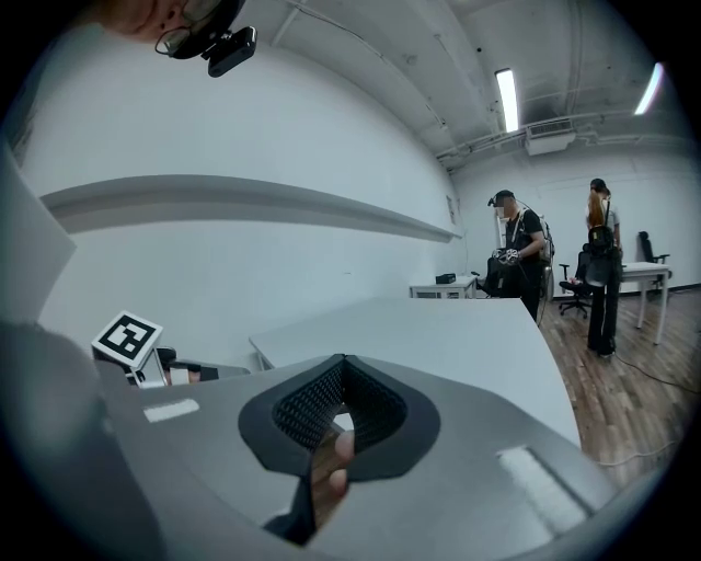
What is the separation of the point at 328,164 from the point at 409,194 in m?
0.997

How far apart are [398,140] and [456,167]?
7.262 ft

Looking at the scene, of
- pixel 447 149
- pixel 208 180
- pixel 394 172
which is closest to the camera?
pixel 208 180

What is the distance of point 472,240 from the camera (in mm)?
2899

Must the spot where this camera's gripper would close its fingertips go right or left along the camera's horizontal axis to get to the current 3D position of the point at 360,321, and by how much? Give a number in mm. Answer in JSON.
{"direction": "right", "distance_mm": 62}

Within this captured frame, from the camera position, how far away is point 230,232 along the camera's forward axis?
27.30 inches

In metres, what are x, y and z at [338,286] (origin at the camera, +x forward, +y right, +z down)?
(1.091, -0.067, 0.061)

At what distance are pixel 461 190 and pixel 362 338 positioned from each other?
3921 mm

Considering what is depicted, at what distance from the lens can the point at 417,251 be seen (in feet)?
6.048

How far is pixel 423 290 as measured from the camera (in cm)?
155.2

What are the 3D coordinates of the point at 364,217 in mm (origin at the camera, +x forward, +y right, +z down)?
(1298, 123, -488)

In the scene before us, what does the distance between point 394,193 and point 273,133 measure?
1.070 meters

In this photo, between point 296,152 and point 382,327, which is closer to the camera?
point 382,327

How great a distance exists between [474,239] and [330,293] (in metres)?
3.368

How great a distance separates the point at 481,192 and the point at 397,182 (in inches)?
104.74

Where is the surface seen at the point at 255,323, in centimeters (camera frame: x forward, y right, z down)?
(74.5, -46.5, 23.2)

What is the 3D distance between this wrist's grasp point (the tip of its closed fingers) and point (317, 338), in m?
0.541

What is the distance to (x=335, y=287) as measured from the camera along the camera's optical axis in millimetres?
1073

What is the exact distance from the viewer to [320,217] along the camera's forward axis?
1.034 m

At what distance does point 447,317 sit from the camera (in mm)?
628

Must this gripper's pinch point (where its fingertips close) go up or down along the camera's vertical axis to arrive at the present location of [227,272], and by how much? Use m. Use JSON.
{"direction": "up", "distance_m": 0.077}

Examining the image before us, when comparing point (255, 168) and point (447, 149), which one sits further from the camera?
point (447, 149)

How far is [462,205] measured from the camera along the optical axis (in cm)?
294.5

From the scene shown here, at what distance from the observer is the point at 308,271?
958 mm

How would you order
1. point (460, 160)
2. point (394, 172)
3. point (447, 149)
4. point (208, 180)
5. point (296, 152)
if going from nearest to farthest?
point (208, 180) < point (296, 152) < point (394, 172) < point (447, 149) < point (460, 160)

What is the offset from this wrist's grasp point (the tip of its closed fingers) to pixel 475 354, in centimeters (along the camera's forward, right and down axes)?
(22.6, 32.5, 14.1)

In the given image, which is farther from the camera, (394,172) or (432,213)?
(432,213)
